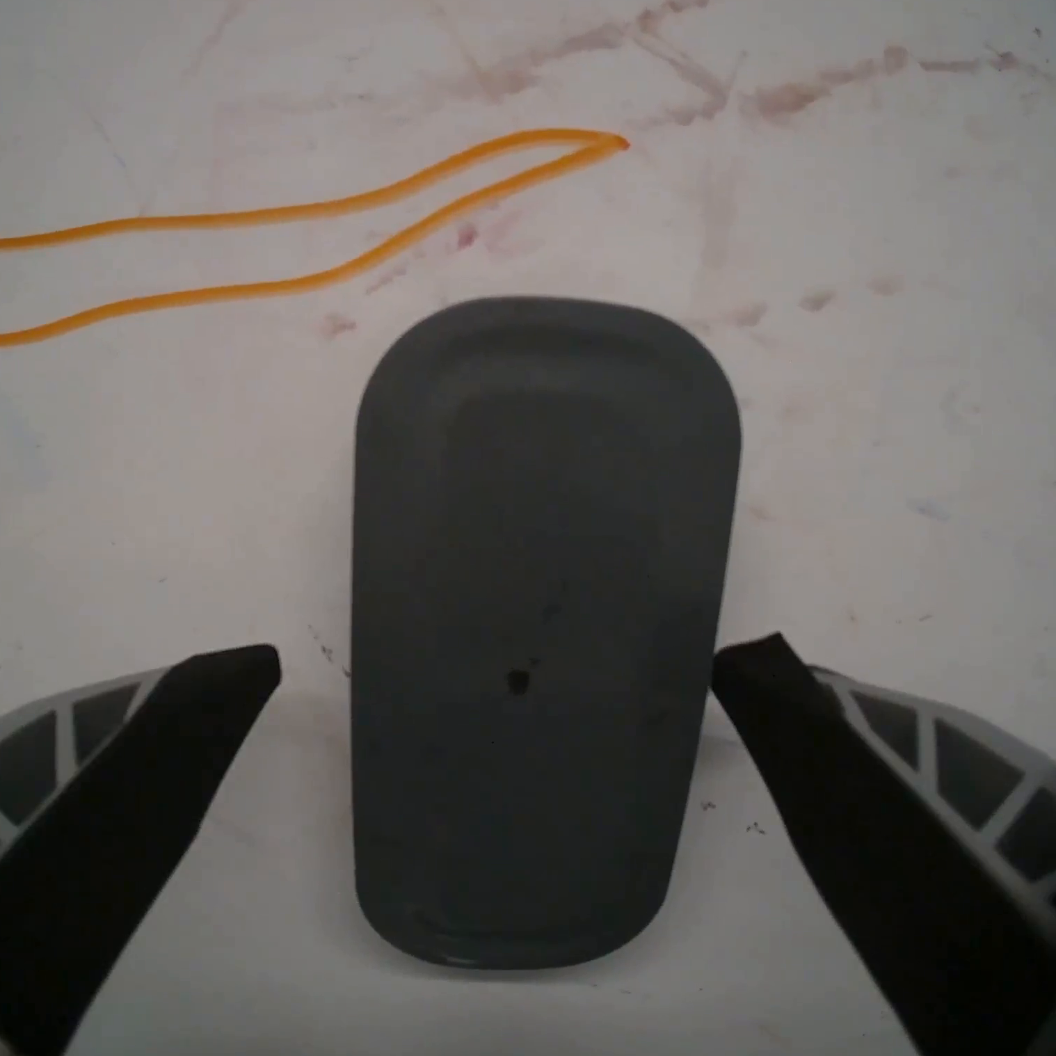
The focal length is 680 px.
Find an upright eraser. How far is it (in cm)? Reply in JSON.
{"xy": [542, 631], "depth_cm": 10.3}
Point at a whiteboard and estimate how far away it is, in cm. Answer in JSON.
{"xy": [961, 572], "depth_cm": 13.1}
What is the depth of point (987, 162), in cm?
11.3
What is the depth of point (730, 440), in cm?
9.5
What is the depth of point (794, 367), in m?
0.12
